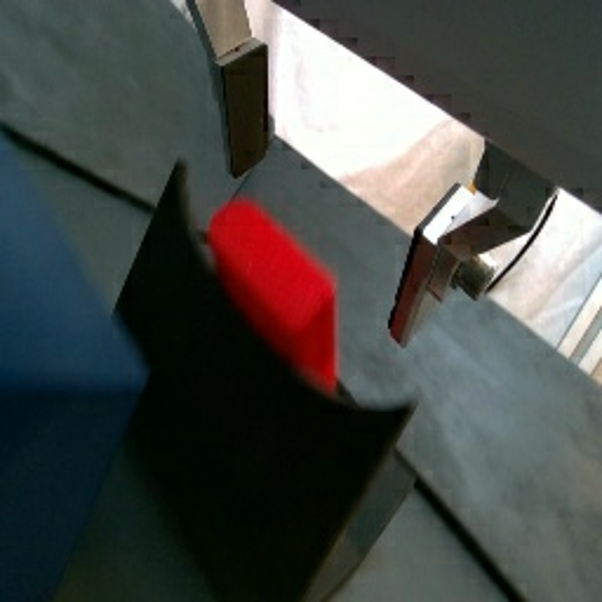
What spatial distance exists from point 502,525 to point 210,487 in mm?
256

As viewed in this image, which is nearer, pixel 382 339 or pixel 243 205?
pixel 243 205

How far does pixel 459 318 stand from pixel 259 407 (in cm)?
33.4

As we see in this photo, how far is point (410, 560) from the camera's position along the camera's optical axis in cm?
20.8

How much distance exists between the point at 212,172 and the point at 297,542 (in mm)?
418

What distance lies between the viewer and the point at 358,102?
2.097ft

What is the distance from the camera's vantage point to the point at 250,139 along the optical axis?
0.149 meters

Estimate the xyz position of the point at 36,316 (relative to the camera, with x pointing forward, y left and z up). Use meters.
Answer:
(0.070, 0.049, -0.002)

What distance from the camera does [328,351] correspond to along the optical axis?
129mm

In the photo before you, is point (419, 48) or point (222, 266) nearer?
point (419, 48)

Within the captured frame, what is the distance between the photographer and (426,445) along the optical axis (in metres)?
0.313

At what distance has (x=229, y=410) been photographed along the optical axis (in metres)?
0.124

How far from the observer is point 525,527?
279mm

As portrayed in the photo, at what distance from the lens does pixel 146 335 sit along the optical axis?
0.492 ft

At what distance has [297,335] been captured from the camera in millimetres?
110

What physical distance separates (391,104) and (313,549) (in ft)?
1.970

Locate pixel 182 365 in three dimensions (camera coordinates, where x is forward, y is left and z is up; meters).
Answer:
(0.138, 0.042, -0.017)

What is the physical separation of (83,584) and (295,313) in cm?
7.7

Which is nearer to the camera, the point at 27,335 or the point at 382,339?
the point at 27,335

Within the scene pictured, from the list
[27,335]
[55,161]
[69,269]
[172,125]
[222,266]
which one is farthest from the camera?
[172,125]

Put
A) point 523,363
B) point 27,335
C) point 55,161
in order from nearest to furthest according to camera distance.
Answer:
point 27,335 < point 55,161 < point 523,363

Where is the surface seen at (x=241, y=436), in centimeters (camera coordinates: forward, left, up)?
(12.0, 1.7, -3.3)

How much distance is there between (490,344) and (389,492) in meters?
0.249
